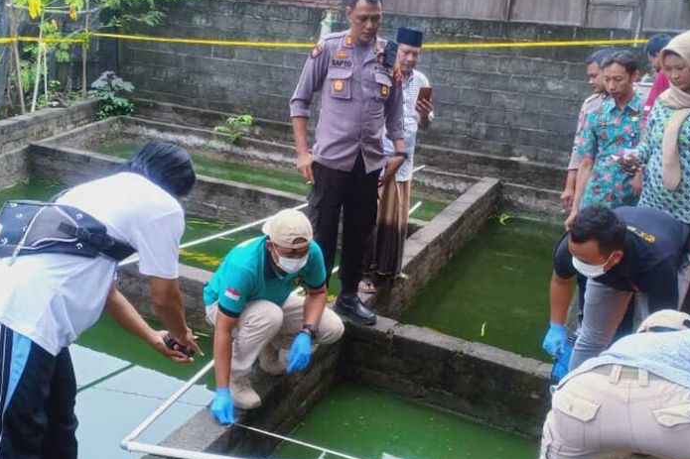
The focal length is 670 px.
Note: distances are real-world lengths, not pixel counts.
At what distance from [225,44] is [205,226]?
11.3ft

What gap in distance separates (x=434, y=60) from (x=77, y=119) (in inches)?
170

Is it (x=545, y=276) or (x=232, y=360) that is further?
(x=545, y=276)

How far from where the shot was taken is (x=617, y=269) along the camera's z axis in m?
2.55

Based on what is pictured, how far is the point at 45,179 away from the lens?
674cm

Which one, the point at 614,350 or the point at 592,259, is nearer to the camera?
the point at 614,350

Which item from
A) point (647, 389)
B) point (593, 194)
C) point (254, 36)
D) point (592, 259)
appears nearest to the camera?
point (647, 389)

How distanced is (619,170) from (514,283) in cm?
192

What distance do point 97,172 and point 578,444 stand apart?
18.3 ft

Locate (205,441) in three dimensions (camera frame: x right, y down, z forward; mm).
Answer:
(-564, 856, 2699)

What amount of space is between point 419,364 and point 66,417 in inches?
74.9

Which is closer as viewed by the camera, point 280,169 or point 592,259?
point 592,259

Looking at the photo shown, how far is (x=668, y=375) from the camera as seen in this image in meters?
1.77

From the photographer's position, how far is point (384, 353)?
3750 millimetres

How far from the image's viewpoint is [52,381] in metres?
2.28

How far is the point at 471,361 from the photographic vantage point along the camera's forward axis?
3543 millimetres

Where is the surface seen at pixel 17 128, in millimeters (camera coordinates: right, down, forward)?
(-3436, -1062, 6992)

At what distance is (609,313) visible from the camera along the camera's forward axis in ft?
9.27

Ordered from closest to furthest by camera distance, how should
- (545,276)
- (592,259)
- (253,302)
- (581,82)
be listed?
(592,259) < (253,302) < (545,276) < (581,82)

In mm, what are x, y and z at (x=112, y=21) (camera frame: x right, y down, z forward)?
(-3096, -2778, 8897)

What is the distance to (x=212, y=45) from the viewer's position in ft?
28.3

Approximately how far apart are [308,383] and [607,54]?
97.4 inches

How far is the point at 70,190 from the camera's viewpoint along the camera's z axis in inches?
88.0
